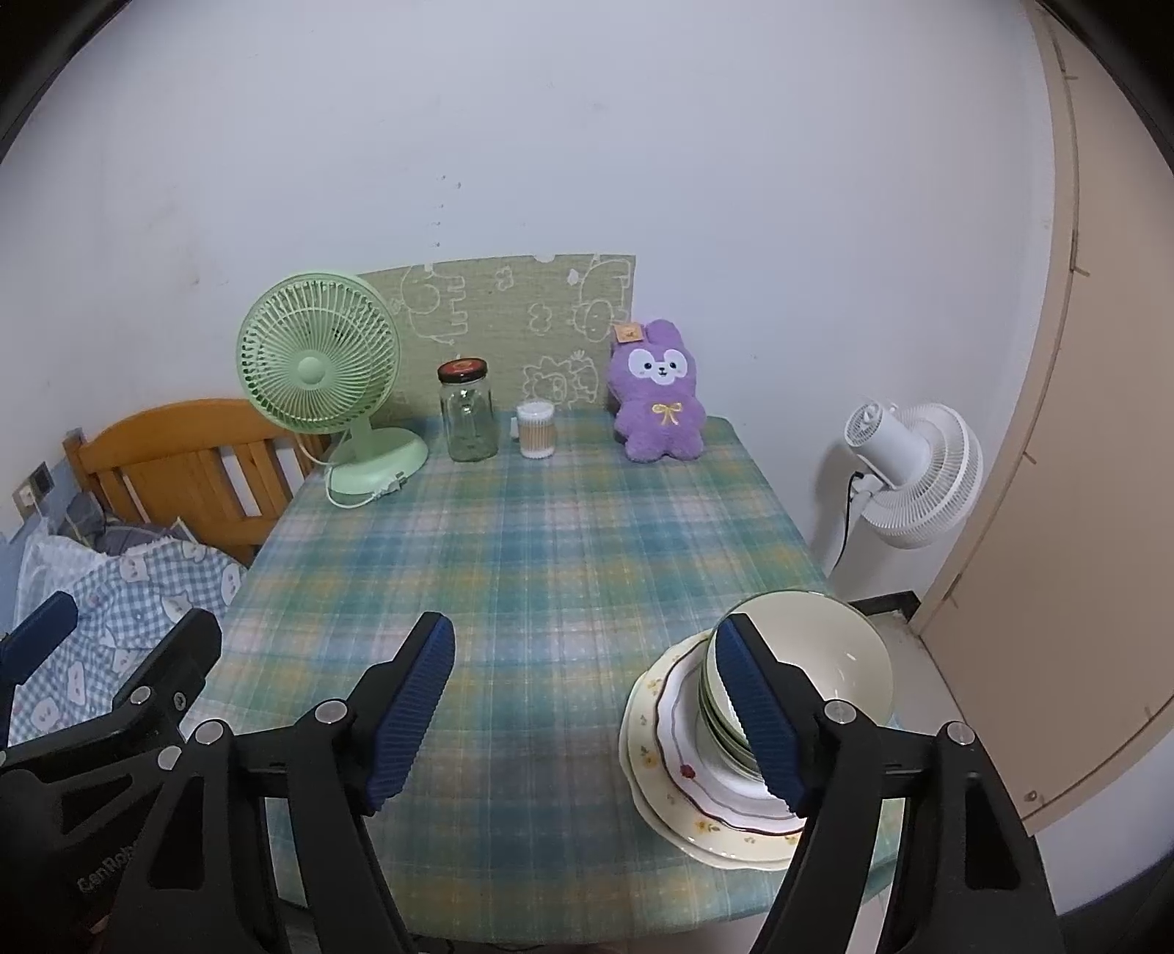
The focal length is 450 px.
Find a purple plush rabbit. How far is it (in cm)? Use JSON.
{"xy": [661, 397], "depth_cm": 63.5}
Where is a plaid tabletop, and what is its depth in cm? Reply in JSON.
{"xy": [544, 558], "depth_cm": 50.1}
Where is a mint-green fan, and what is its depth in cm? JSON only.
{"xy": [323, 368], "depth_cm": 44.4}
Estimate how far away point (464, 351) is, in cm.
69.9
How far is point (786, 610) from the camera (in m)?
0.269
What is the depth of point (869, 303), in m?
0.670
